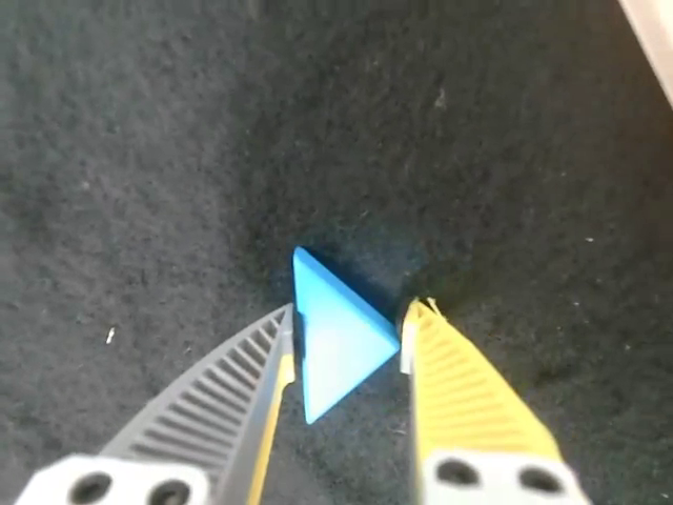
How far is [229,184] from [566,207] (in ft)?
0.246

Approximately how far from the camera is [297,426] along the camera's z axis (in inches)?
5.24

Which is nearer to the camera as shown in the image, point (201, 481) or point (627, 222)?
point (201, 481)

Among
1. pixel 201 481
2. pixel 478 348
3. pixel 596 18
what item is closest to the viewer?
pixel 201 481

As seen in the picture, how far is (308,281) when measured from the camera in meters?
0.111

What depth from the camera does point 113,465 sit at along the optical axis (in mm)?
72

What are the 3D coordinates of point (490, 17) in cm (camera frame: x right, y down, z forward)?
(3.2, -4.4, 9.3)

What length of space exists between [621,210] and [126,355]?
125 millimetres

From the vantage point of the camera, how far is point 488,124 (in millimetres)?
100

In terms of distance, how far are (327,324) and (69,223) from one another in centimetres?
6.5

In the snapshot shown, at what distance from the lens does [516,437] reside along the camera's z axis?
83 mm

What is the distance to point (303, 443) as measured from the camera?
135mm

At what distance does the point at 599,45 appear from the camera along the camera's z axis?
0.094 metres

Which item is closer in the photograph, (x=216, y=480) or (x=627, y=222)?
(x=216, y=480)

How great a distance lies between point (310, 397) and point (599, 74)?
9.5 cm

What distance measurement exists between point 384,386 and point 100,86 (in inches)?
3.86

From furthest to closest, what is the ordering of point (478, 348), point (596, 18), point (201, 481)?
point (478, 348) > point (596, 18) > point (201, 481)

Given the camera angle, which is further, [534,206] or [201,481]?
[534,206]

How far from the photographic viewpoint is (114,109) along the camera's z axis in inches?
4.04

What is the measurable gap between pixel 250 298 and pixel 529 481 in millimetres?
71

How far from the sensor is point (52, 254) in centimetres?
11.6

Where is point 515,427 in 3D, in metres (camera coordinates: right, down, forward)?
(0.034, 0.032, 0.085)

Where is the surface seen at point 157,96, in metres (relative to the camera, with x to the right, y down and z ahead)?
(-0.035, -0.032, 0.101)
